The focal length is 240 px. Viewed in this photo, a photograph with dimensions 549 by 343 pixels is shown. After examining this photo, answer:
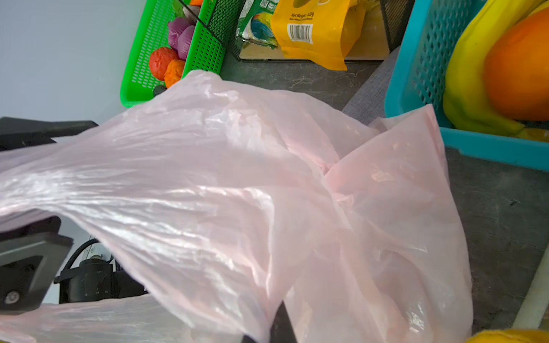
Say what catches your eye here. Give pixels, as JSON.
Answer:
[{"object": "pink bag", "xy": [218, 191]}]

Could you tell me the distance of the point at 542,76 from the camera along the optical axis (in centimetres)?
17.1

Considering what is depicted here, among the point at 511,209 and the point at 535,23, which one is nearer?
the point at 535,23

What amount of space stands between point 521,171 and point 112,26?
0.787 meters

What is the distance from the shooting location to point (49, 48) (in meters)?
0.505

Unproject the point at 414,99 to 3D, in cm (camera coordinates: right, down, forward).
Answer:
(12.9, -6.3, 22.7)

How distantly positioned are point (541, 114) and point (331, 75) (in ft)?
0.783

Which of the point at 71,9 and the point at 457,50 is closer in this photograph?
the point at 457,50

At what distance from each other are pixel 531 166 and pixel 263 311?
7.57 inches

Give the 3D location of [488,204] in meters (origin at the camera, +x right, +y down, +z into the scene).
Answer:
(0.213, 0.032, 0.245)

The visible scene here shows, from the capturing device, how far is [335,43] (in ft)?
0.945

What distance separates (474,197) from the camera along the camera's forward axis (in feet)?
0.826

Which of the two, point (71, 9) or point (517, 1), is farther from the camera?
point (71, 9)

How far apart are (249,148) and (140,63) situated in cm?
61.1

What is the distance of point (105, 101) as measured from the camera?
1.984 feet

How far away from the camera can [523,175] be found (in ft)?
0.775

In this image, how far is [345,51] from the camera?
296mm

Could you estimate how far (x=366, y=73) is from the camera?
0.344 m
